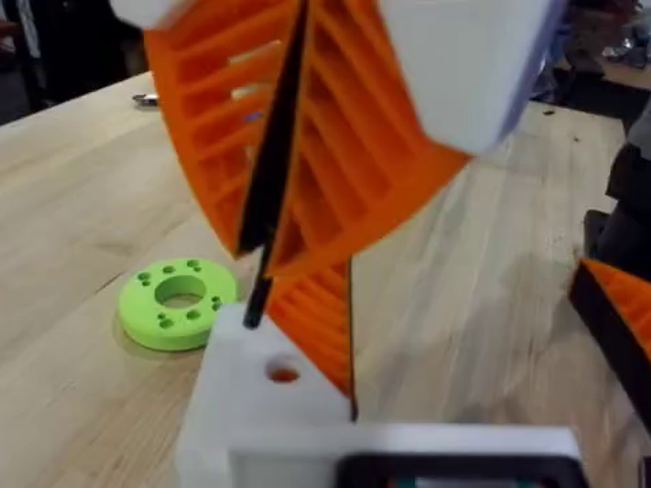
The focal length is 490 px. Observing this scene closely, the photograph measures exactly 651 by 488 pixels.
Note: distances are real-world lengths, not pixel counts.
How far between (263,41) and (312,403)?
3.92 inches

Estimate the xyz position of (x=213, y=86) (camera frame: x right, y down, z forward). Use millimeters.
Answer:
(-29, -41, 131)

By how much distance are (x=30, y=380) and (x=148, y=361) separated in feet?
0.237

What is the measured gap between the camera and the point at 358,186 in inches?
4.60

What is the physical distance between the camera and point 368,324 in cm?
39.5

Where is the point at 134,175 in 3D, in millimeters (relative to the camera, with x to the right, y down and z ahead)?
(-211, -76, 559)

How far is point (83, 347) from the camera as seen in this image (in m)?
0.355

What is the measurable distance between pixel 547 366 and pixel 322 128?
1.082 ft

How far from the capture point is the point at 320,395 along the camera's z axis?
0.151 metres

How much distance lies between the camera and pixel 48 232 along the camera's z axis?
46.1cm

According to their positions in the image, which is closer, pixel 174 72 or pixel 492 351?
pixel 174 72

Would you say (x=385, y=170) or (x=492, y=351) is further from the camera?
(x=492, y=351)

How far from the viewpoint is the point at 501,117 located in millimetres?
93

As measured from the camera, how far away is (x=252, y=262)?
1.467 feet

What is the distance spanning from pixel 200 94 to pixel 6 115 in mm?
3113

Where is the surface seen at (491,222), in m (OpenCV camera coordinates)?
(0.183, -0.023, 0.535)

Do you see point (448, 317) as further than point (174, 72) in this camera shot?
Yes

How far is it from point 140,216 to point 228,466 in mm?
427

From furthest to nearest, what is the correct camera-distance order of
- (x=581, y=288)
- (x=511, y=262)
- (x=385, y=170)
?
(x=511, y=262), (x=581, y=288), (x=385, y=170)

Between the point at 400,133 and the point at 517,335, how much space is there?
1.099 feet

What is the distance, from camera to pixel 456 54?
92mm

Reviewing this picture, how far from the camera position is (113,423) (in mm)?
309

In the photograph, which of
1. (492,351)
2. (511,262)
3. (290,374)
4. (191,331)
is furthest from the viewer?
(511,262)
